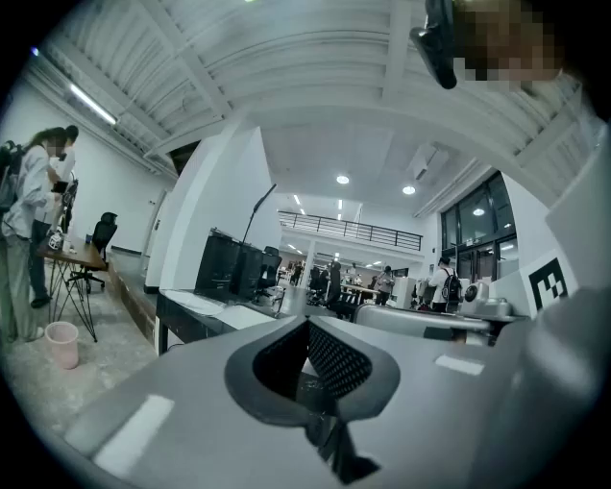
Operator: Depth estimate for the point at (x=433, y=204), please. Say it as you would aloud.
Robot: Four hundred eighty-one centimetres
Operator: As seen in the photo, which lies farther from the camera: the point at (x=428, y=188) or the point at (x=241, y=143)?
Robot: The point at (x=428, y=188)
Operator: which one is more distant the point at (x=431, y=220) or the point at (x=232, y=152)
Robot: The point at (x=431, y=220)
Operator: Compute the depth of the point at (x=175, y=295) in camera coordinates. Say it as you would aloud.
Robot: Fifty-one centimetres
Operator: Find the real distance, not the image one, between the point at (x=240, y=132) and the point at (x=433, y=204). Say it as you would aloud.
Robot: Seven hundred eight centimetres
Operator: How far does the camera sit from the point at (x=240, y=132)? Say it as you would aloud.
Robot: One hundred twenty centimetres
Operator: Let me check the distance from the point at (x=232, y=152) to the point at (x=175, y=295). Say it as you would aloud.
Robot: One hundred thirty-three centimetres
